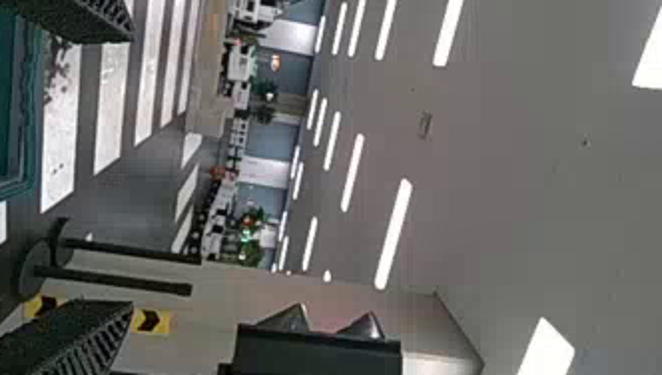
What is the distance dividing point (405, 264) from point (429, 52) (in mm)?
2165

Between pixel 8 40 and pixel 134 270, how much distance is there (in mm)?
2905

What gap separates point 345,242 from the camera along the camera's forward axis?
6.563 m

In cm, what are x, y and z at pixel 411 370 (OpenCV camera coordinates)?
(48.1, 110.4, 269.4)

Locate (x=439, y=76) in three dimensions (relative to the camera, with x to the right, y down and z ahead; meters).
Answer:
(1.025, -1.058, 4.165)

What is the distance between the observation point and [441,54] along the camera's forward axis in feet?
13.585

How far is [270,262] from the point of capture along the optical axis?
1319.5cm

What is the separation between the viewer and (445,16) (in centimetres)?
419.7

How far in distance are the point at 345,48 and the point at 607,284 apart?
314.29 inches

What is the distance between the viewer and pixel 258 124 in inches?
537.14

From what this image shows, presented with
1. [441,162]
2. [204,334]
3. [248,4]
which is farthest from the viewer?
[248,4]

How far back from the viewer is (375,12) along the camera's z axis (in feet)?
23.248

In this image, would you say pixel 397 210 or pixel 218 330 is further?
pixel 397 210

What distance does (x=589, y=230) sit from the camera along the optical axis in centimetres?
211.2

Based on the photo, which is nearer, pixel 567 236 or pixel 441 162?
pixel 567 236

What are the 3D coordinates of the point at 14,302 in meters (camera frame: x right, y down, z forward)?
(-1.676, 0.611, 2.174)

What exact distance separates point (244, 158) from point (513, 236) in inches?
468.86

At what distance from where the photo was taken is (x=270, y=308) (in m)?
2.817

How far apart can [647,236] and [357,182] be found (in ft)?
15.554

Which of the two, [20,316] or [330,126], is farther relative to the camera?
[330,126]

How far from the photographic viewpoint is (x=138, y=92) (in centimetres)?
369.6

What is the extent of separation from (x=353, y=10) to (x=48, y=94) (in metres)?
7.696

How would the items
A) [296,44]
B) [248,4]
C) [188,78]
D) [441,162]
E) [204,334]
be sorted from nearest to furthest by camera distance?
[204,334] < [441,162] < [188,78] < [248,4] < [296,44]
